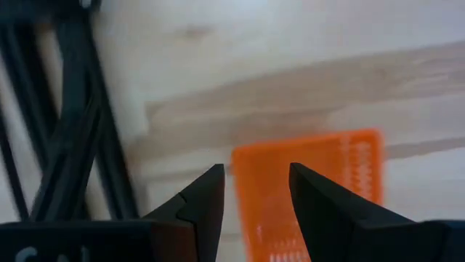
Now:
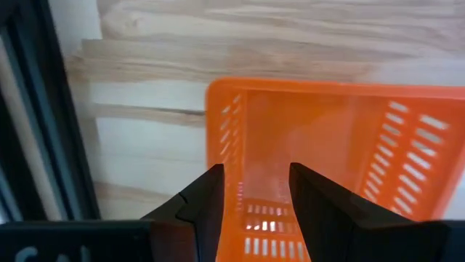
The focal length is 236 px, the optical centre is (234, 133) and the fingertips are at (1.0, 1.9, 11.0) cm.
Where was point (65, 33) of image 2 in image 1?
[125, 133]
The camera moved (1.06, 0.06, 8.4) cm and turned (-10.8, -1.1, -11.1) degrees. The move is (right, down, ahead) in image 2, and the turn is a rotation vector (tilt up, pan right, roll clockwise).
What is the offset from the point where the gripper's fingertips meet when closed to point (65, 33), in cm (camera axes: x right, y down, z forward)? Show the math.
In image 1: (125, 133)
Lens distortion: small
Corrected for the turn = (125, 133) rotated by (10.8, 1.1, 11.1) degrees = (134, 67)
Shift in x = 134 - 65 = 69 px
Pixels from centre = 134 - 234 = -100 px
Depth = (focal length × move right - pixels from centre × move ahead) / shift = (236 × 1.06 - (-100) × 8.4) / 69 = (250.16 - (-840)) / 69 = 1090.16 / 69 = 15.8 cm
Right of the camera ≈ -11.5 cm
Down from the camera ≈ -6.8 cm
From the fingertips = (right, down, depth) - fingertips = (-11.5, -6.8, 15.8) - (1.0, 1.9, 11.0) = (-12.5, -8.7, 4.8) cm
Between the fingers? no
